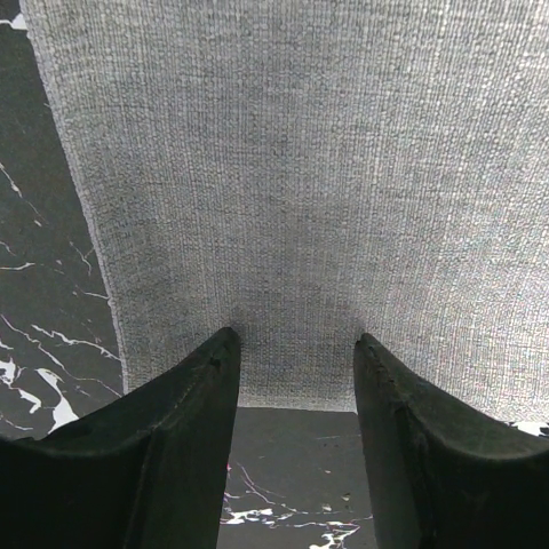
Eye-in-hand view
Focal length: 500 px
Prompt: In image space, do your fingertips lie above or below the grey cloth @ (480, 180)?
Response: below

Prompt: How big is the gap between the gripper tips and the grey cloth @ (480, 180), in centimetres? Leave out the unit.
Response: 6.9

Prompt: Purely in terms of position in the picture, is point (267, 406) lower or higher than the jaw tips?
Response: lower

